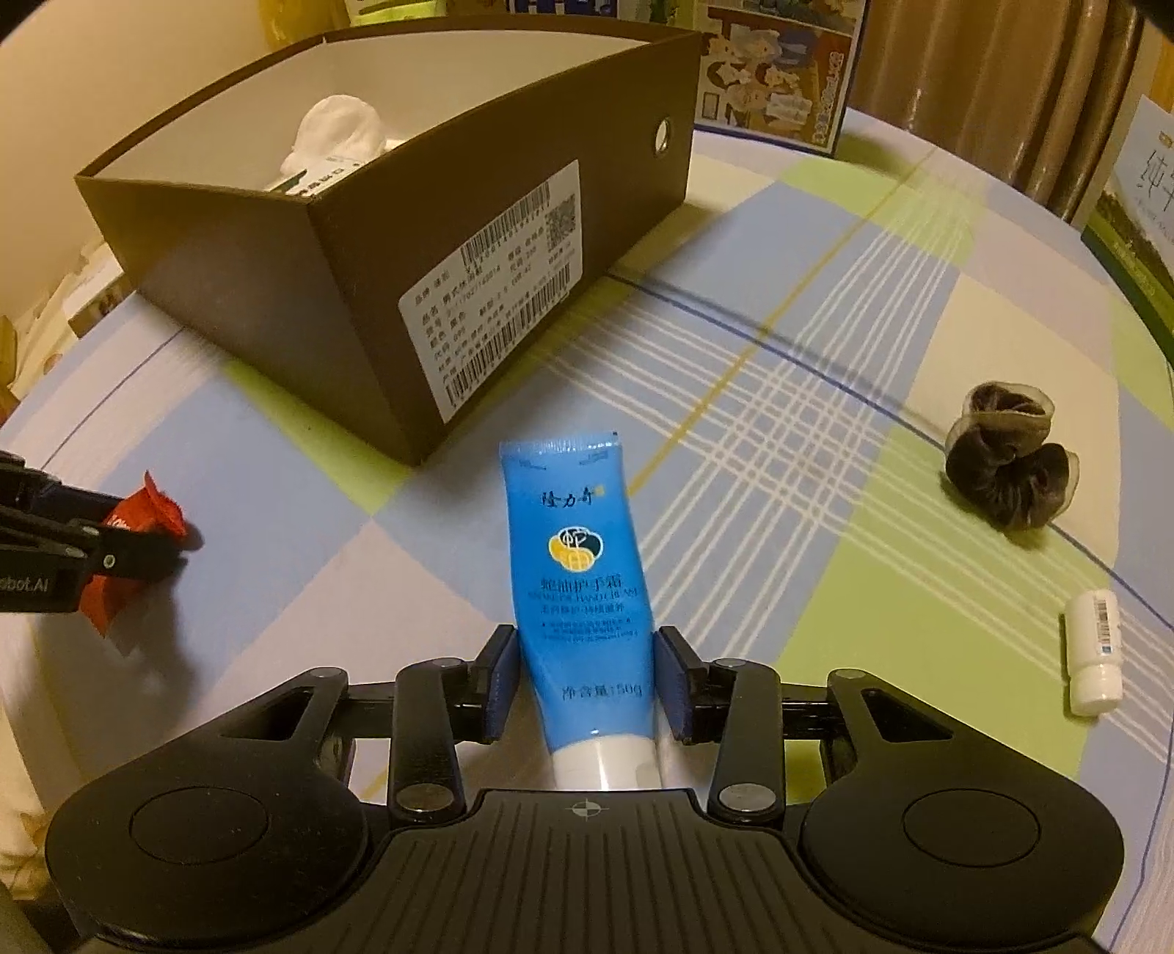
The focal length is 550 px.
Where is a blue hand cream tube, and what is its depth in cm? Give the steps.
Pixel: (580, 597)
Opposite edges: (517, 621), (650, 609)
Apparent size = √((650 - 517)² + (621 - 609)²) = 134 px
True size ≈ 3.2 cm
Distance from the camera = focal length × true size / apparent size = 550 × 3.2 / 134 = 13.1 cm
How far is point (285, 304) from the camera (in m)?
0.156
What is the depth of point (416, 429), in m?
0.192
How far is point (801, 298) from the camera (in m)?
0.259
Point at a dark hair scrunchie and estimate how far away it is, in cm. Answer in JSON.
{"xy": [1000, 465], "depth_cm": 17.3}
